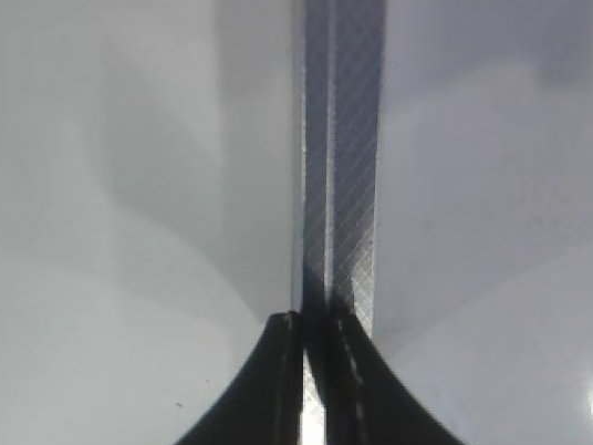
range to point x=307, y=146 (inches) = 4
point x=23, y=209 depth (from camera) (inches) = 5
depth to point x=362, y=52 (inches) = 4
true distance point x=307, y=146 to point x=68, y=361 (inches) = 3
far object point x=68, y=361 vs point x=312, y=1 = point x=68, y=361
